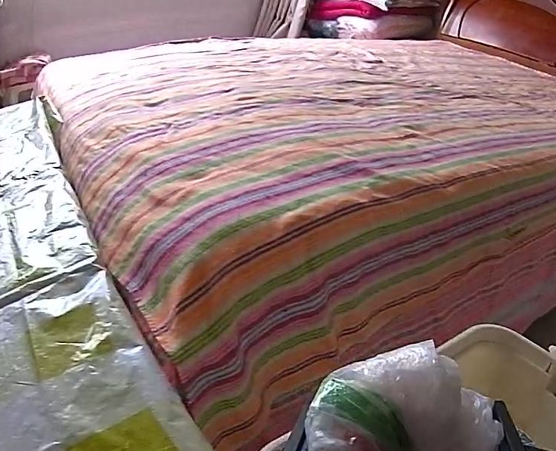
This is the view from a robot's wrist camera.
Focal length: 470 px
lens-to-point at (272,10) distance: 2772mm.
lens-to-point at (87,406) distance: 239mm.
lens-to-point at (370,222) distance: 452mm.
lens-to-point at (383,411) distance: 89mm.
lens-to-point at (68,362) distance: 270mm.
